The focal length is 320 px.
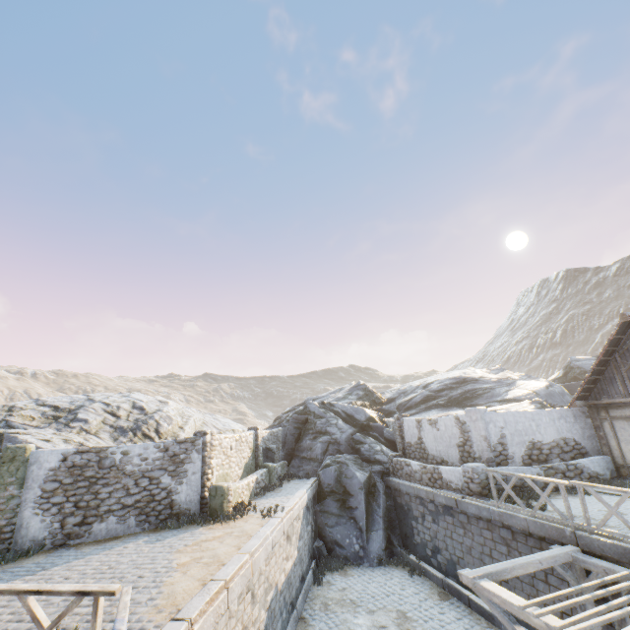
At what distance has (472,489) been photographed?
462 inches

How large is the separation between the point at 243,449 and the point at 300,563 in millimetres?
5941

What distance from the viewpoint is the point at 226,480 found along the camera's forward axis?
1444 centimetres

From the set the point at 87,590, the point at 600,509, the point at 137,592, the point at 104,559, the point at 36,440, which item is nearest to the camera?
the point at 87,590

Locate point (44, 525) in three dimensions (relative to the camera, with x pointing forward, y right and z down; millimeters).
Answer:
(10195, -8746, 6802)

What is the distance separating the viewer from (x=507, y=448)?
12.7 m

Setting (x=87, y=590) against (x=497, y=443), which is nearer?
(x=87, y=590)

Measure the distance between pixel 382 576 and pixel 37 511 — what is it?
13.3m

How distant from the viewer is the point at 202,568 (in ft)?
25.3

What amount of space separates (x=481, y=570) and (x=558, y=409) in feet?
31.3

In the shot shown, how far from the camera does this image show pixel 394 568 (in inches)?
558

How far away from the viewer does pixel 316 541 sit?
15.8m

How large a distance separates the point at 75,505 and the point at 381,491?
13480mm

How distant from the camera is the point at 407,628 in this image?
10102 millimetres

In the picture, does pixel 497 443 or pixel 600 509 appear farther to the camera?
pixel 497 443

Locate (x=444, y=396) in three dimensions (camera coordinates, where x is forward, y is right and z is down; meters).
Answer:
(27.42, 11.27, 7.07)

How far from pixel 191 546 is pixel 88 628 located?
12.6ft

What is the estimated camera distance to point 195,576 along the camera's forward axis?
24.0ft

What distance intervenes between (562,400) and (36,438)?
32238 mm

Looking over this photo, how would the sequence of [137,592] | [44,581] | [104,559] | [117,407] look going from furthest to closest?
1. [117,407]
2. [104,559]
3. [44,581]
4. [137,592]

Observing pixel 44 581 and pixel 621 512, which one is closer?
pixel 44 581

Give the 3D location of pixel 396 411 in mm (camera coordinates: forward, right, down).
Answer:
(27188, 7009, 8369)

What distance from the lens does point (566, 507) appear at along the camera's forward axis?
8.36 metres
